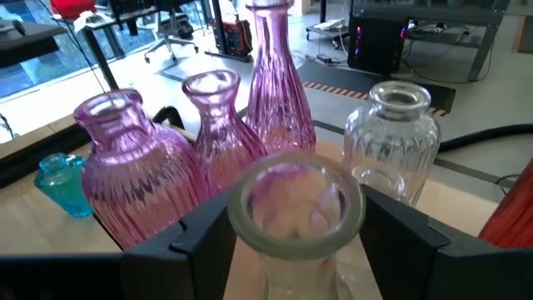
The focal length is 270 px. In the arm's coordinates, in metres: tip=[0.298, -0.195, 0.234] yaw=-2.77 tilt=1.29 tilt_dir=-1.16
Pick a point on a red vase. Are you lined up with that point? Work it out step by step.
Red vase: at (508, 229)
Spot straight below the gripper: (298, 196)
Error right in the picture ≈ 0.114 m
Error up in the picture ≈ 0.016 m (measured parallel to the ground, though from here the point appears below the landing spot)
Picture right, in the arm's axes = (cos(yaw), sin(yaw)) = (cos(-2.77), sin(-2.77)) = (-0.932, -0.363)
Picture up, in the arm's axes = (-sin(yaw), cos(yaw)) = (0.363, -0.932)
Move = error right × picture right + error up × picture up = 0.114 × (-0.932, -0.363) + 0.016 × (0.363, -0.932) = (-0.100, -0.056) m
New position = tip + move = (0.298, -0.195) + (-0.100, -0.056) = (0.198, -0.251) m
Length of the move = √((-0.100)² + (-0.056)²) = 0.115 m
Lined up (within 0.02 m)? 0.115 ≥ 0.02, so no
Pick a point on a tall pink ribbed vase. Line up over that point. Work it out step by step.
Tall pink ribbed vase: at (278, 116)
Spot straight below the gripper: (298, 196)
Error right in the picture ≈ -0.009 m
Error up in the picture ≈ 0.117 m
Picture right, in the arm's axes = (cos(yaw), sin(yaw)) = (cos(-2.77), sin(-2.77)) = (-0.932, -0.363)
Picture up, in the arm's axes = (-sin(yaw), cos(yaw)) = (0.363, -0.932)
Move = error right × picture right + error up × picture up = -0.009 × (-0.932, -0.363) + 0.117 × (0.363, -0.932) = (0.051, -0.106) m
New position = tip + move = (0.298, -0.195) + (0.051, -0.106) = (0.349, -0.301) m
Length of the move = √(0.051² + (-0.106)²) = 0.118 m
Lined up already (within 0.02 m)? 0.118 ≥ 0.02, so no
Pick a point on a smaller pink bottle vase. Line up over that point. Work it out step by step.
Smaller pink bottle vase: at (228, 146)
Spot straight below the gripper: (298, 196)
Error right in the picture ≈ -0.042 m
Error up in the picture ≈ 0.070 m
Picture right, in the arm's axes = (cos(yaw), sin(yaw)) = (cos(-2.77), sin(-2.77)) = (-0.932, -0.363)
Picture up, in the arm's axes = (-sin(yaw), cos(yaw)) = (0.363, -0.932)
Move = error right × picture right + error up × picture up = -0.042 × (-0.932, -0.363) + 0.070 × (0.363, -0.932) = (0.065, -0.050) m
New position = tip + move = (0.298, -0.195) + (0.065, -0.050) = (0.363, -0.245) m
Length of the move = √(0.065² + (-0.050)²) = 0.082 m
Lined up already (within 0.02 m)? 0.082 ≥ 0.02, so no
